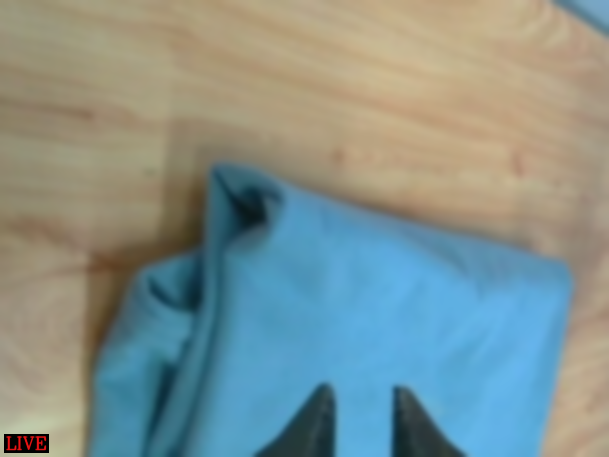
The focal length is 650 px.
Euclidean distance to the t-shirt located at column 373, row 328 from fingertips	10.8 cm
